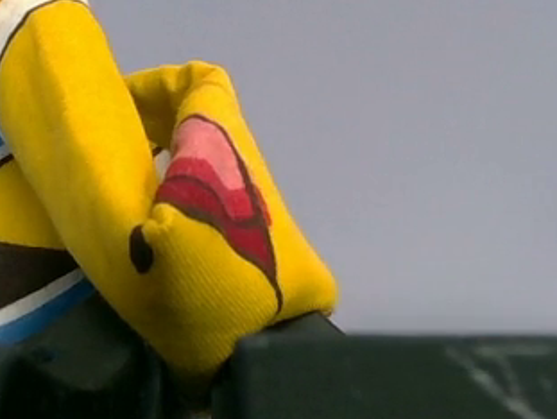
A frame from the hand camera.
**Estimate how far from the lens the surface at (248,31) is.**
46.4 cm

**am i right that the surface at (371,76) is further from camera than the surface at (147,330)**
yes

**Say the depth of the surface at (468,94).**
57.8 cm

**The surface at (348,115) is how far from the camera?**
55.4 cm

